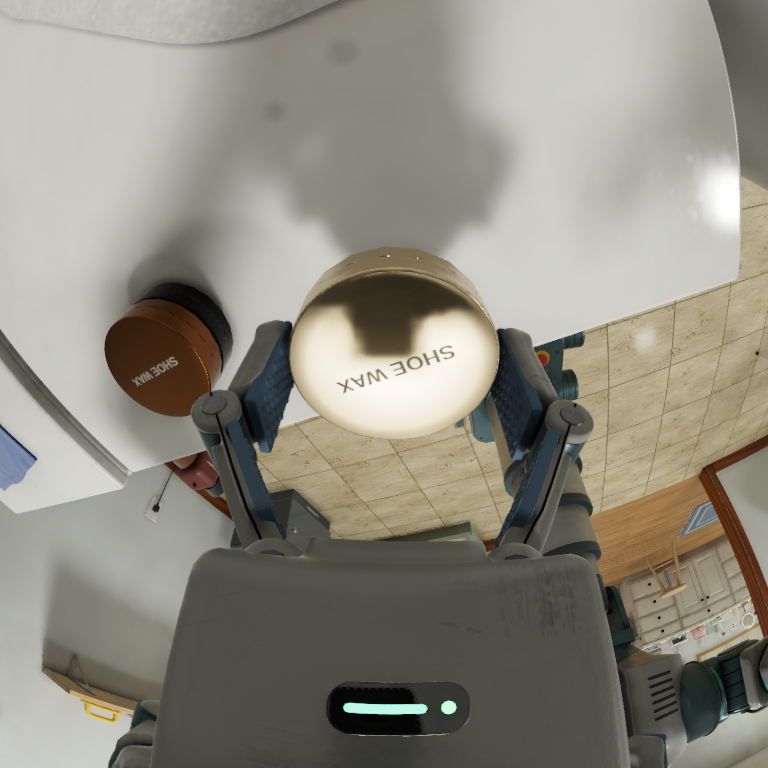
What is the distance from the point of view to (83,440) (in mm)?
333

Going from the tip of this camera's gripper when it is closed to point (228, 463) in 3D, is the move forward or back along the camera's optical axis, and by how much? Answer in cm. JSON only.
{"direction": "back", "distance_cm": 5.2}

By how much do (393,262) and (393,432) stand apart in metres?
0.071

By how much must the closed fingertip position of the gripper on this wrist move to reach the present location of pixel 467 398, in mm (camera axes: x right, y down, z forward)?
(28, 14, 3)

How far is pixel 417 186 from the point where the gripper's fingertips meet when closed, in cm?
9.6

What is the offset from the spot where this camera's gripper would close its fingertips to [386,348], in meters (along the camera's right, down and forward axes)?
(-0.003, -0.004, -0.011)

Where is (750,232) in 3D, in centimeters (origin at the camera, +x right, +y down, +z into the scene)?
(140.0, -57.9, 83.9)

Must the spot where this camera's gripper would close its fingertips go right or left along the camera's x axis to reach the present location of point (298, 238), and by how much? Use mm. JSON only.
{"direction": "left", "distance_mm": 50}

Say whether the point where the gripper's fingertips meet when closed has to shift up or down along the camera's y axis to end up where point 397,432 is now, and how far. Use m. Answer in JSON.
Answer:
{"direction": "down", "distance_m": 0.028}

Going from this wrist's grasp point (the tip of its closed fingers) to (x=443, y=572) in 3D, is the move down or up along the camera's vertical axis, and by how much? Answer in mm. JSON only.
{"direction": "down", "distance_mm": 38}

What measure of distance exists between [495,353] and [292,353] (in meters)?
0.071

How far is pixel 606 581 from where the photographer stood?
3.058m

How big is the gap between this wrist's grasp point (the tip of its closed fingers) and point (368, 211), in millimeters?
91

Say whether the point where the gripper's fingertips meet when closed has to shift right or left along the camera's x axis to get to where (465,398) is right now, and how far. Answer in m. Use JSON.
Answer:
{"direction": "right", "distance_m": 0.027}

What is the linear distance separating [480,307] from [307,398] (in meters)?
0.072

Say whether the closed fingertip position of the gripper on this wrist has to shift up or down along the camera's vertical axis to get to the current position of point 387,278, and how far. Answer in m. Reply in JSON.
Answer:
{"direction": "up", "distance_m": 0.023}

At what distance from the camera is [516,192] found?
0.546 feet

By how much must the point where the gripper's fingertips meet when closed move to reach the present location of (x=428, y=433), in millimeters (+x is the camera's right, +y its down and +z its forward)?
(15, 29, 16)

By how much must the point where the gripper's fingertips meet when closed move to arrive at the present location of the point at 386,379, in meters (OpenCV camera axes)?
(-0.003, 0.007, -0.002)

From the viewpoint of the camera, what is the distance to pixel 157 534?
1435 mm
